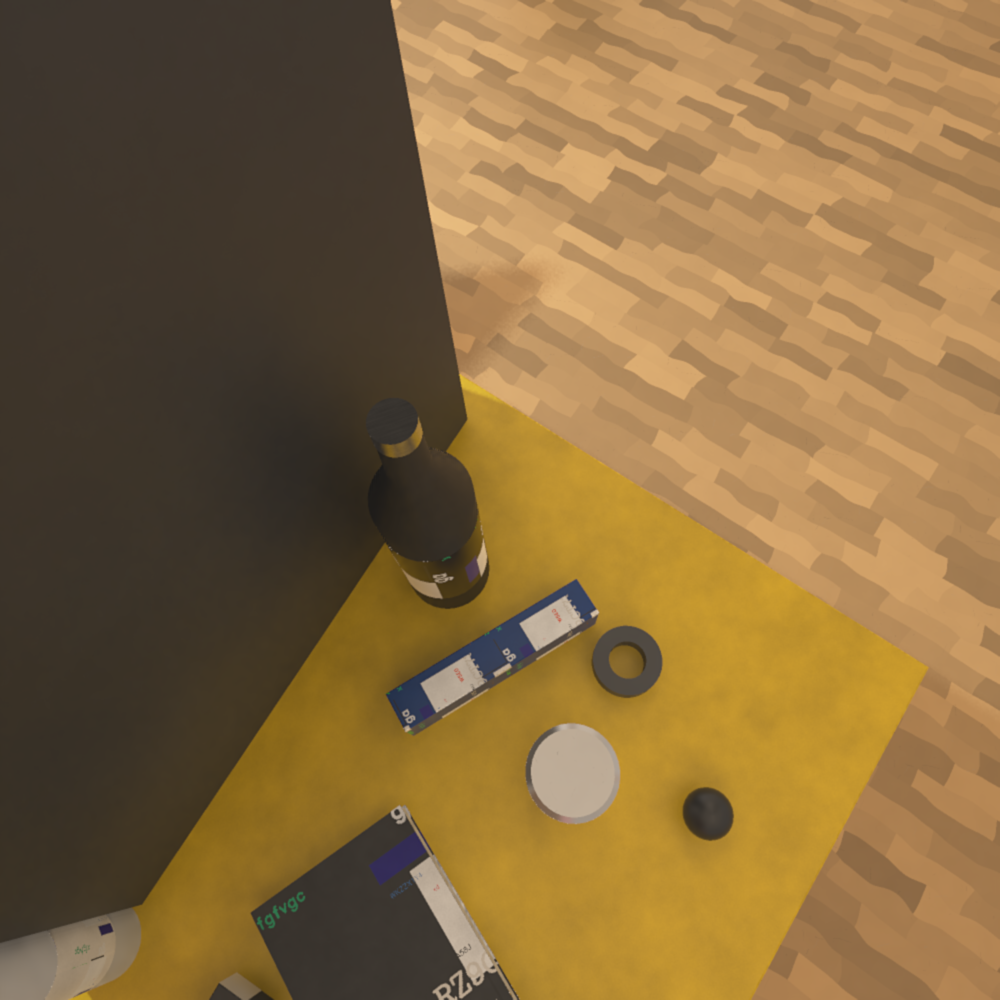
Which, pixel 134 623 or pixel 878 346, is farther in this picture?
pixel 878 346

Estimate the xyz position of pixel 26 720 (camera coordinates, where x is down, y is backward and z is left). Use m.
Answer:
(0.110, -0.380, 0.236)

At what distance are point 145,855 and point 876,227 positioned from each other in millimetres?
1866

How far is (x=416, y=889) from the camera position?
1.940ft

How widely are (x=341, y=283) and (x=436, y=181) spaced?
156.3 cm

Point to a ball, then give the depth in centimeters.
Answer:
[708, 813], 59.0 centimeters

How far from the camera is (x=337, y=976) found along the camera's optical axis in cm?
57.2

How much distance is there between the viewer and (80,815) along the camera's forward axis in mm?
469

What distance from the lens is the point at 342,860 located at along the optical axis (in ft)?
1.97

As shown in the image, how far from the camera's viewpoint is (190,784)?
59.2cm

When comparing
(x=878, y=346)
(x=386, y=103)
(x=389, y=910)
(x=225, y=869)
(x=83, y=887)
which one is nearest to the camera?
(x=386, y=103)

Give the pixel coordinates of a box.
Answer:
(492,658)

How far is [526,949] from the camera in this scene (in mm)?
597

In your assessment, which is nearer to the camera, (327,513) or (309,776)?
(327,513)

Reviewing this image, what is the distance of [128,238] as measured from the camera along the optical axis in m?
0.30

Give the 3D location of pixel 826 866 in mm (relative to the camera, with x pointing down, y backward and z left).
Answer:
(617, -1282, -550)

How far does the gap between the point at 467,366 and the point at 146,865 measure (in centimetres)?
123.9

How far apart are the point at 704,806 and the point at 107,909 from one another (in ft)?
1.50

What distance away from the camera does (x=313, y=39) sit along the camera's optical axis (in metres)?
0.33
